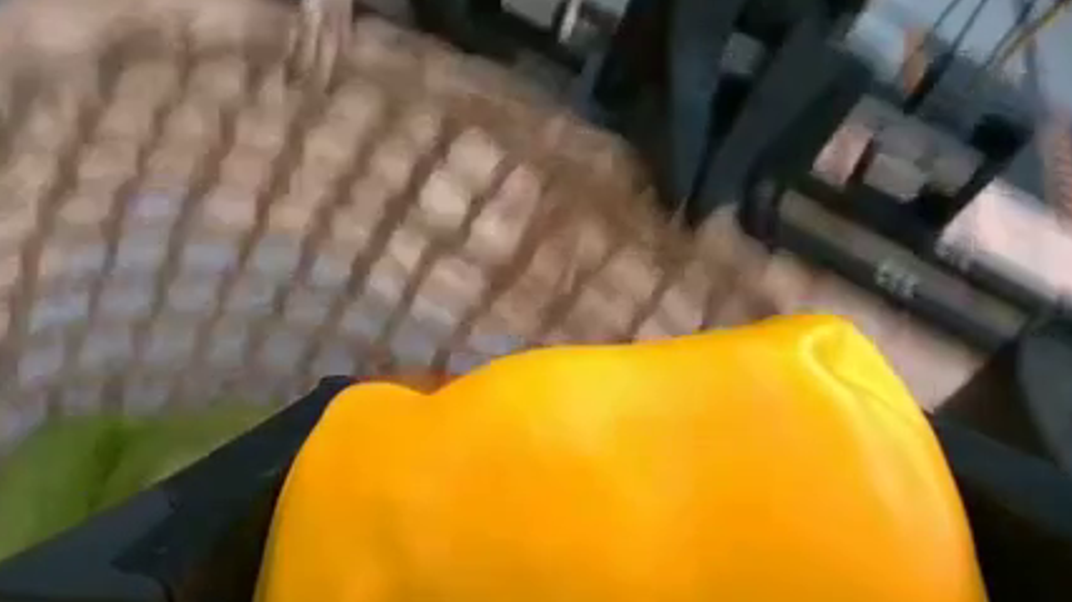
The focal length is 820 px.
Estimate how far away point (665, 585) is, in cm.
6.7
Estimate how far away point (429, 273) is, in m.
0.33
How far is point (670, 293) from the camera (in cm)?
28.7
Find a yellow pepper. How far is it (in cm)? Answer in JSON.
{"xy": [627, 530], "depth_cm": 6.8}
